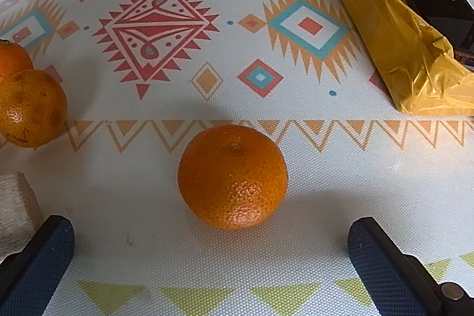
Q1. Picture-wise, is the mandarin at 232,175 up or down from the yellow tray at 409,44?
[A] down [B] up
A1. A

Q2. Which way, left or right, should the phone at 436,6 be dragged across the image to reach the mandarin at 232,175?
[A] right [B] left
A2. B

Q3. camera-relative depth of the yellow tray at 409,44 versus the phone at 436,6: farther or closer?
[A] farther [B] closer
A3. B

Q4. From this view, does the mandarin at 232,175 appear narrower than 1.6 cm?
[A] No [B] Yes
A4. A

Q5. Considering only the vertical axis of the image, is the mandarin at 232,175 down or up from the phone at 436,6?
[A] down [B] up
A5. A

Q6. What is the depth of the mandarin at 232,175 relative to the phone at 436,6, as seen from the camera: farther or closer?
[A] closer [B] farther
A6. A

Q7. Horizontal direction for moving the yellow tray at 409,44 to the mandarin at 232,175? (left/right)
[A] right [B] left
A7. B

